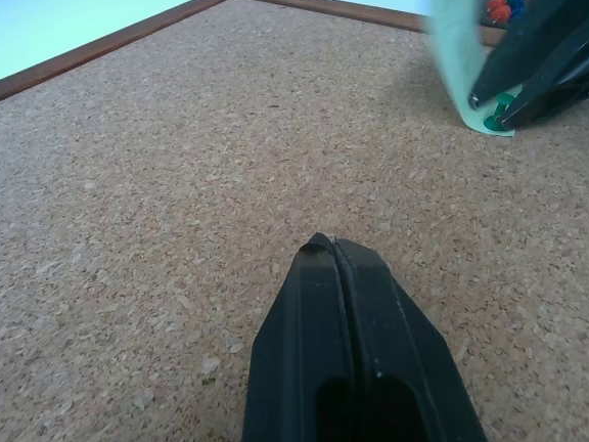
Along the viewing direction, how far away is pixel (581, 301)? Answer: 99 mm or so.
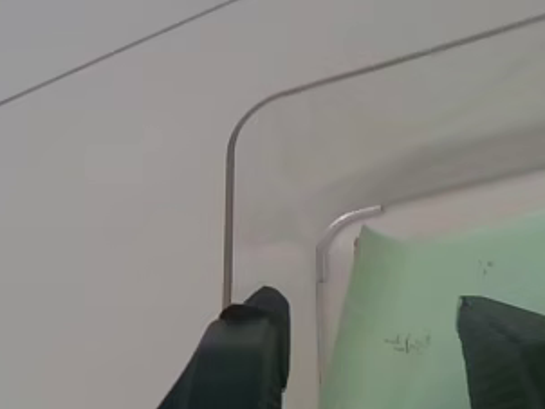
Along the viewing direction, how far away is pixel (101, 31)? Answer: 323 mm or so.
